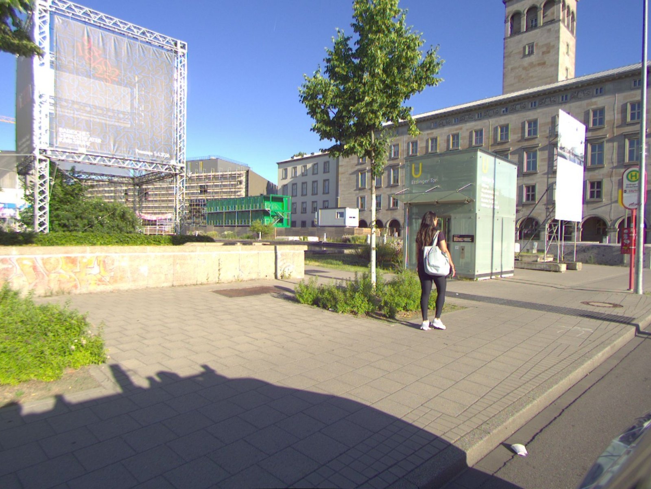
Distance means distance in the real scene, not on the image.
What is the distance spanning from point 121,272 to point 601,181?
58.2 metres

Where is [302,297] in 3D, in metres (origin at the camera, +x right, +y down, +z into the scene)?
(-0.47, 0.99, 7.90)

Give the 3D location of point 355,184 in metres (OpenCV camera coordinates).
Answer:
(5.52, -10.70, 75.84)

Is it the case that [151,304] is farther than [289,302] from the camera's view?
No

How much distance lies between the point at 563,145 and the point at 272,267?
14.6 metres

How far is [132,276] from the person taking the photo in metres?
8.61

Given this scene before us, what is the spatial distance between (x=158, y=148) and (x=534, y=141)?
5229 centimetres

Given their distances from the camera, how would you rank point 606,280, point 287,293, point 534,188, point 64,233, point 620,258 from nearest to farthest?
point 287,293 < point 64,233 < point 606,280 < point 620,258 < point 534,188

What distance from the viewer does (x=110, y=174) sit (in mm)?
18854

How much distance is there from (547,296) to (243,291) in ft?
23.7

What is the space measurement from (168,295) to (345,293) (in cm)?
354

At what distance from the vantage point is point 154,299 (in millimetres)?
7446

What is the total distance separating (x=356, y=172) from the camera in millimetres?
75719

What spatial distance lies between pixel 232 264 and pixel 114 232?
18.7ft

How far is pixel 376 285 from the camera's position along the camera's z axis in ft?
28.9

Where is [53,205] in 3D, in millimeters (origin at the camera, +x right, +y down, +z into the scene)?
(-9867, -1345, 14067)

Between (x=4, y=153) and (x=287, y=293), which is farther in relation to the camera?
(x=4, y=153)

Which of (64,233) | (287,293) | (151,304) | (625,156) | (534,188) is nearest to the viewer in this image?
(151,304)

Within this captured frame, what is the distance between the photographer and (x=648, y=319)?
7877 millimetres

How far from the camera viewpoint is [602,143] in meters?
49.6

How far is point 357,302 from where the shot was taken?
729 centimetres

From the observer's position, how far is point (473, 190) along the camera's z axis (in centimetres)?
1364
